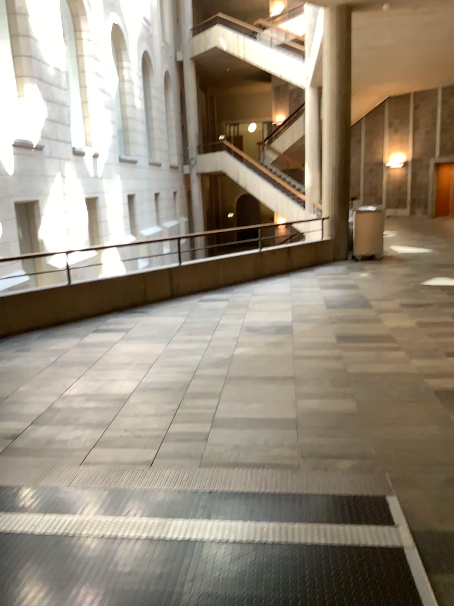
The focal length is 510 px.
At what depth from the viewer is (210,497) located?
273 centimetres

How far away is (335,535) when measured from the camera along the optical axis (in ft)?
7.59

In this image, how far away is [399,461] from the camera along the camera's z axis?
3.00m

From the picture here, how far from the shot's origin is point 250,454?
10.4 feet

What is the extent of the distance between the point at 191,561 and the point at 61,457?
1.34m

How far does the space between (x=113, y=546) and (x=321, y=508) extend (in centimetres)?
105

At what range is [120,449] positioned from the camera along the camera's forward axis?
3.29 metres

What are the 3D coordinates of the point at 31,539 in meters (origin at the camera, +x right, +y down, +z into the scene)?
(-0.92, 1.14, 2.38)

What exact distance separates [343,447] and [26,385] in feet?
9.35

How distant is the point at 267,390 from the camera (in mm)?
4164

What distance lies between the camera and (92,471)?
3.04 metres

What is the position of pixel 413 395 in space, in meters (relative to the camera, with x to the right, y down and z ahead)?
(1.46, 0.77, 3.92)

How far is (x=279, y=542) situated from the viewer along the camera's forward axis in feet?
7.54

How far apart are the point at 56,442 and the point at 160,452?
747 millimetres

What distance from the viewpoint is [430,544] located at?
2336mm

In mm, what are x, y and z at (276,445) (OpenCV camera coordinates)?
(328, 962, 3270)
